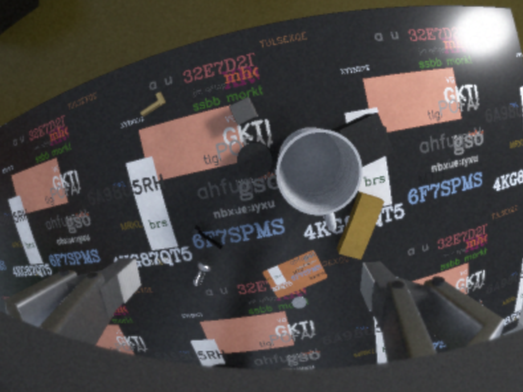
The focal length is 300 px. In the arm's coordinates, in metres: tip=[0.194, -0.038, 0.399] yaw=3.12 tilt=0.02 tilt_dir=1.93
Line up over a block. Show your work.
Block: pixel (242, 111)
Going straight down, the gripper lands at: (272, 166)
Offset right in the image: about -0.036 m
Offset up in the image: about 0.074 m
Image right, in the arm's axes = (cos(yaw), sin(yaw)) = (cos(3.12), sin(3.12)) = (-1.000, 0.022)
Image up, in the arm's axes = (-sin(yaw), cos(yaw)) = (-0.022, -1.000)
Move = offset right * image right + offset up * image up = -0.036 * (-1.000, 0.022) + 0.074 * (-0.022, -1.000) = (0.034, -0.075) m
Target = tip + move = (0.194, -0.038) + (0.034, -0.075) = (0.228, -0.113) m
Distance to move = sqrt(0.034^2 + (-0.075)^2) = 0.082 m
Lined up before the move (within 0.02 m)? 0.082 >= 0.02, so no
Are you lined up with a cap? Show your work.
Cap: pixel (254, 159)
Going straight down, the gripper lands at: (272, 166)
Offset right in the image: about -0.022 m
Offset up in the image: about 0.013 m
Image right, in the arm's axes = (cos(yaw), sin(yaw)) = (cos(3.12), sin(3.12)) = (-1.000, 0.022)
Image up, in the arm's axes = (-sin(yaw), cos(yaw)) = (-0.022, -1.000)
Move = offset right * image right + offset up * image up = -0.022 * (-1.000, 0.022) + 0.013 * (-0.022, -1.000) = (0.022, -0.013) m
Target = tip + move = (0.194, -0.038) + (0.022, -0.013) = (0.216, -0.051) m
Distance to move = sqrt(0.022^2 + (-0.013)^2) = 0.026 m
Lined up (within 0.02 m)? 0.026 >= 0.02, so no
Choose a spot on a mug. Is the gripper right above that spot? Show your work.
Mug: pixel (318, 172)
Going straight down, the gripper lands at: (272, 166)
Offset right in the image: about 0.062 m
Offset up in the image: about -0.009 m
Image right, in the arm's axes = (cos(yaw), sin(yaw)) = (cos(3.12), sin(3.12)) = (-1.000, 0.022)
Image up, in the arm's axes = (-sin(yaw), cos(yaw)) = (-0.022, -1.000)
Move = offset right * image right + offset up * image up = 0.062 * (-1.000, 0.022) + (-0.009) * (-0.022, -1.000) = (-0.062, 0.010) m
Target = tip + move = (0.194, -0.038) + (-0.062, 0.010) = (0.132, -0.028) m
Distance to move = sqrt((-0.062)^2 + 0.010^2) = 0.063 m
Lined up (within 0.02 m)? 0.063 >= 0.02, so no
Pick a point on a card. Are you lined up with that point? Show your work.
Card: pixel (295, 274)
Going straight down, the gripper lands at: (272, 166)
Offset right in the image: about 0.032 m
Offset up in the image: about -0.167 m
Image right, in the arm's axes = (cos(yaw), sin(yaw)) = (cos(3.12), sin(3.12)) = (-1.000, 0.022)
Image up, in the arm's axes = (-sin(yaw), cos(yaw)) = (-0.022, -1.000)
Move = offset right * image right + offset up * image up = 0.032 * (-1.000, 0.022) + (-0.167) * (-0.022, -1.000) = (-0.028, 0.168) m
Target = tip + move = (0.194, -0.038) + (-0.028, 0.168) = (0.166, 0.130) m
Distance to move = sqrt((-0.028)^2 + 0.168^2) = 0.170 m
Lined up (within 0.02 m)? 0.170 >= 0.02, so no
